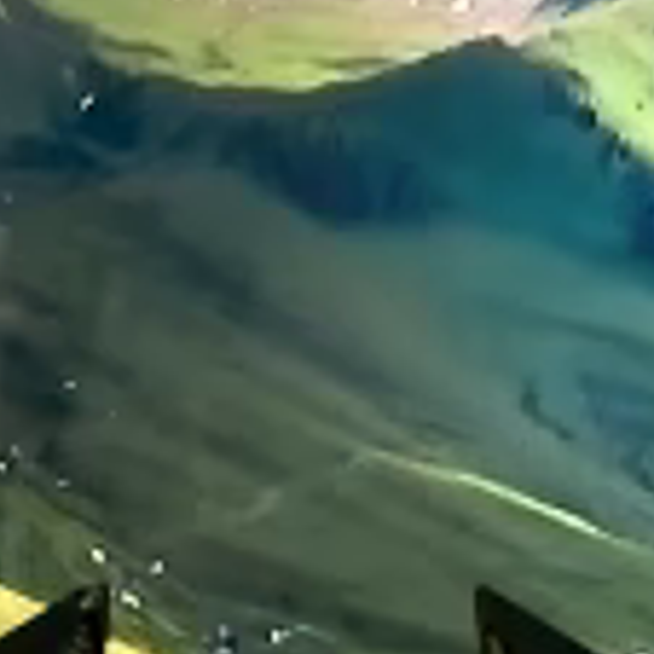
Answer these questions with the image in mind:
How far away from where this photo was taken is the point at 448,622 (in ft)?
1.208

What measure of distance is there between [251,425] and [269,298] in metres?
0.039

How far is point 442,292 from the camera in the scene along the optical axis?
384 mm

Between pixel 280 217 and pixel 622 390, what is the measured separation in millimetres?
118

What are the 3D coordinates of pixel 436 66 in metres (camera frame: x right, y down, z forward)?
(0.031, -0.075, 0.396)

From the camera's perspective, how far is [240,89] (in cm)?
42.4

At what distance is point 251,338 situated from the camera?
0.408m

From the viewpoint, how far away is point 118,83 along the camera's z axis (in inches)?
17.50

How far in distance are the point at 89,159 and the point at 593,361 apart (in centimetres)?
18.3

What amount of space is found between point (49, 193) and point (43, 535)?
0.377 feet

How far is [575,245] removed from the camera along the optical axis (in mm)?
370

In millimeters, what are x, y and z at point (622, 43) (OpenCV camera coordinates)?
(79, -76, 374)

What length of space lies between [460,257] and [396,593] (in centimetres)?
9.7

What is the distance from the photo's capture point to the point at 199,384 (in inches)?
16.30

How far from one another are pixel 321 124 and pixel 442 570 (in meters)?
0.139

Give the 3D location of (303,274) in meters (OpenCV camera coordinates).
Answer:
(-0.007, -0.016, 0.404)

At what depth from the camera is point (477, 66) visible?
391 mm

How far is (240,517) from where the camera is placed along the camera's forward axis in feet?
1.316
